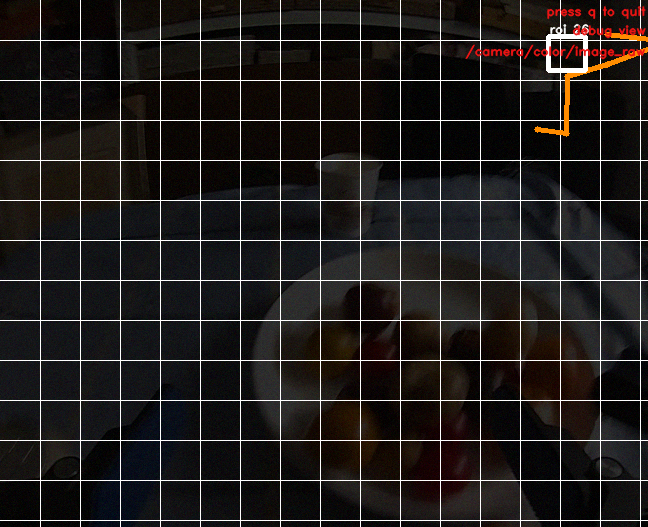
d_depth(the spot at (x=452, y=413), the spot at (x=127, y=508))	11.8 centimeters
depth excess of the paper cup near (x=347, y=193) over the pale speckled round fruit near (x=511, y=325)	18.9 centimeters
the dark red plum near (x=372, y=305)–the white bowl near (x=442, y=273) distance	11.9 centimeters
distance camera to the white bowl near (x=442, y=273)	34.8 centimeters
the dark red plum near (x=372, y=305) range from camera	26.0 centimeters
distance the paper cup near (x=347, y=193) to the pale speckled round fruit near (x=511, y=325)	24.3 centimeters
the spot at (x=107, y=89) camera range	107.8 centimeters
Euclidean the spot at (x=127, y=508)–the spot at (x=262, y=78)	121.8 centimeters
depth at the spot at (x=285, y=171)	123.6 centimeters
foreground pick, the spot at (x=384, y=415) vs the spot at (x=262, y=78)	the spot at (x=384, y=415)
